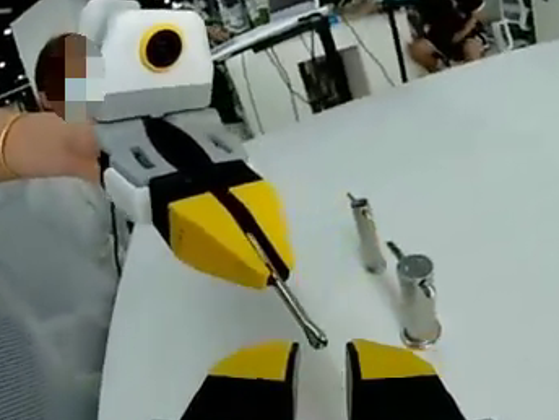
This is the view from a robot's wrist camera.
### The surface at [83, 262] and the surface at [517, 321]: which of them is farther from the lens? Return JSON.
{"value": "surface at [83, 262]"}

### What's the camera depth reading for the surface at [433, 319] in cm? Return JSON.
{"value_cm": 18.2}

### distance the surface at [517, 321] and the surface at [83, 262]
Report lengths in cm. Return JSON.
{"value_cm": 42.5}

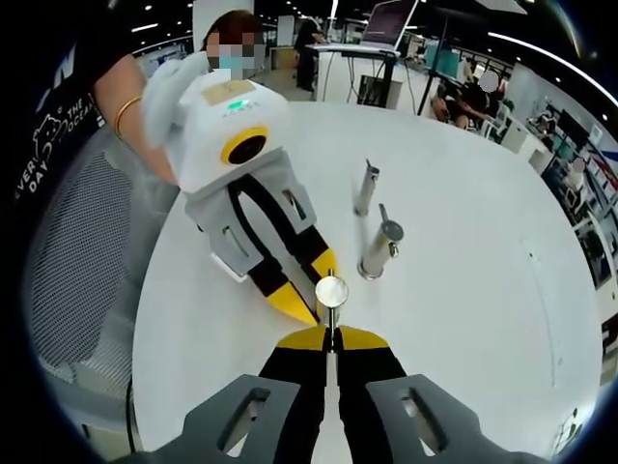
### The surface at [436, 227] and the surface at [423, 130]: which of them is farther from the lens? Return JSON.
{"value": "surface at [423, 130]"}

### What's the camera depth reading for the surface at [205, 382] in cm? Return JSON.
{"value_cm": 12.3}

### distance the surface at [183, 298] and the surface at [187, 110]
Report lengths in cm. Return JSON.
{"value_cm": 17.3}

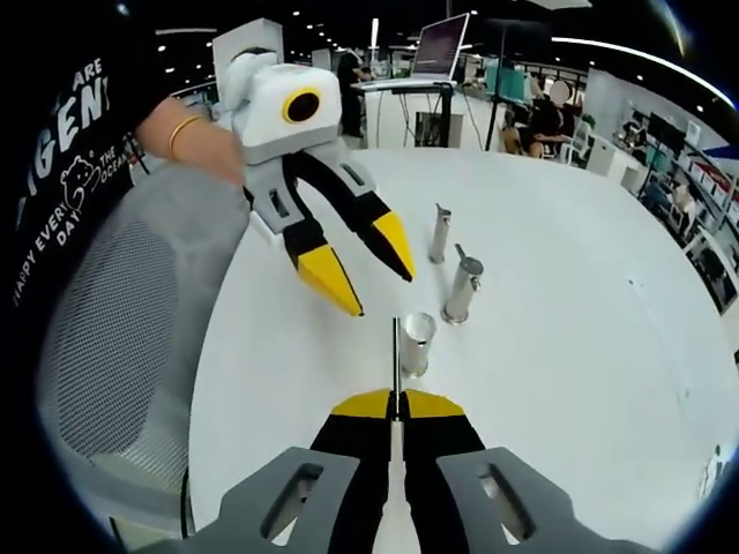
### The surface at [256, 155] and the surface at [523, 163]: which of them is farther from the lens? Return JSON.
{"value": "surface at [523, 163]"}

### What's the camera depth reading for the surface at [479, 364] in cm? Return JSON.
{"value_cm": 18.9}

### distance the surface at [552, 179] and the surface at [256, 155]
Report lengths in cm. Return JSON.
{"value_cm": 62.8}

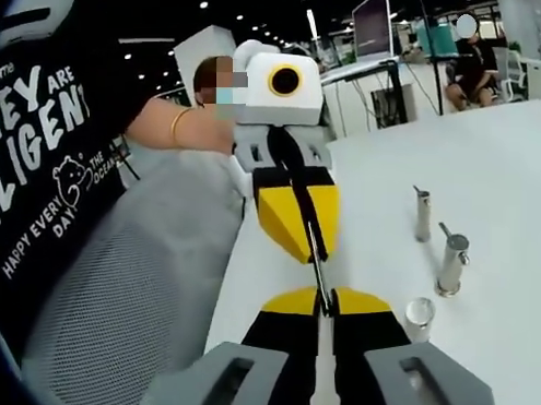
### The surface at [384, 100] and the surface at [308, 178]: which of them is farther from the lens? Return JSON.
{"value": "surface at [384, 100]"}

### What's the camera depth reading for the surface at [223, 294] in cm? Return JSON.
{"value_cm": 27.8}

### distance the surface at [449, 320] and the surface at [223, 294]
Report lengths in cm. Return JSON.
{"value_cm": 25.3}

